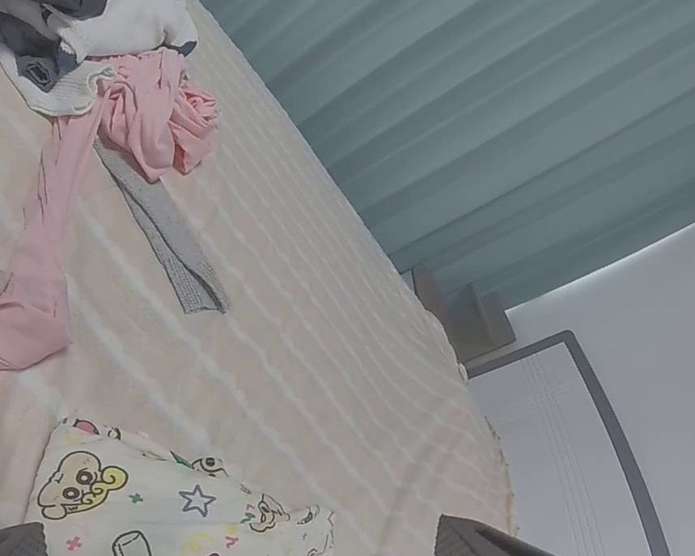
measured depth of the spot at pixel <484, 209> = 165.5 cm
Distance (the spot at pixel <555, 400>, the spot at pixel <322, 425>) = 106.4 cm
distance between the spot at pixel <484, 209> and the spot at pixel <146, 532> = 164.9 cm
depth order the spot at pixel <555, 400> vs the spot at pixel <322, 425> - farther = The spot at pixel <555, 400>
